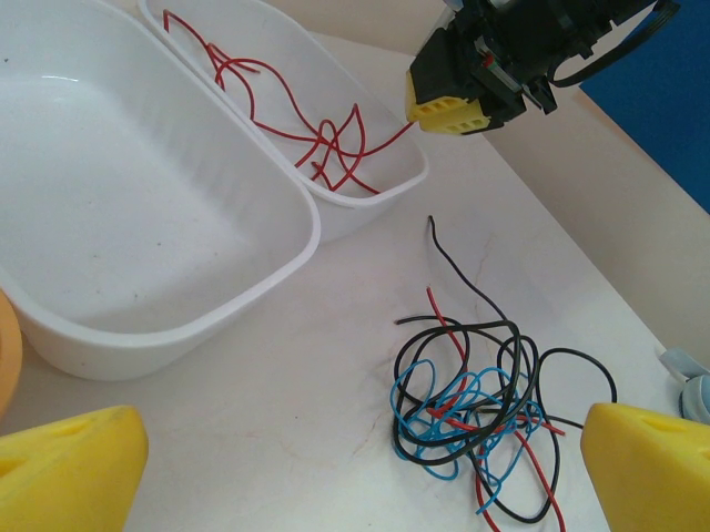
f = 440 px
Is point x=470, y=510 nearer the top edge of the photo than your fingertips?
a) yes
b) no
b
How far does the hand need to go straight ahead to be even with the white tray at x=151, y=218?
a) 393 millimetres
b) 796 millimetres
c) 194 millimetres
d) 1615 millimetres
c
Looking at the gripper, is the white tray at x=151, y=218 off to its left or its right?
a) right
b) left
b
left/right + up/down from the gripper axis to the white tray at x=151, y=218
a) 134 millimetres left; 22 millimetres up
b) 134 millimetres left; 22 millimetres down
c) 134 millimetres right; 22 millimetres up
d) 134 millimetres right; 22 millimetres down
b
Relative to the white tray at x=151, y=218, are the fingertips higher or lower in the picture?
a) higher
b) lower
b
